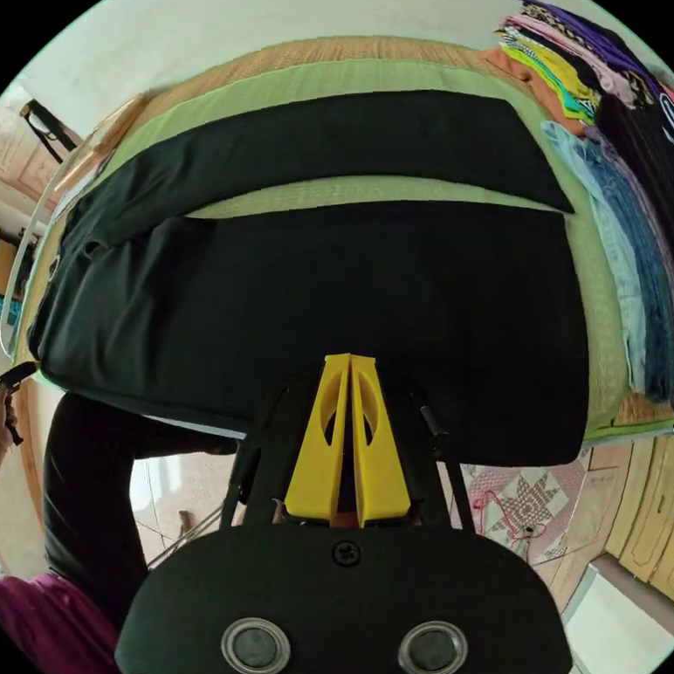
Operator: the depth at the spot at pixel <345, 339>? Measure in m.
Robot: About 0.253 m.
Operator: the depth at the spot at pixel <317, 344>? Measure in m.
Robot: About 0.254 m.
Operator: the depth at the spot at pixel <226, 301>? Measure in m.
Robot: About 0.280 m.
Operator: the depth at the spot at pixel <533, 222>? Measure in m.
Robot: About 0.251 m.
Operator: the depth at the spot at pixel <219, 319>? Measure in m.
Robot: About 0.276 m.
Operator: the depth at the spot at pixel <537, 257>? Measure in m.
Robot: About 0.240 m.
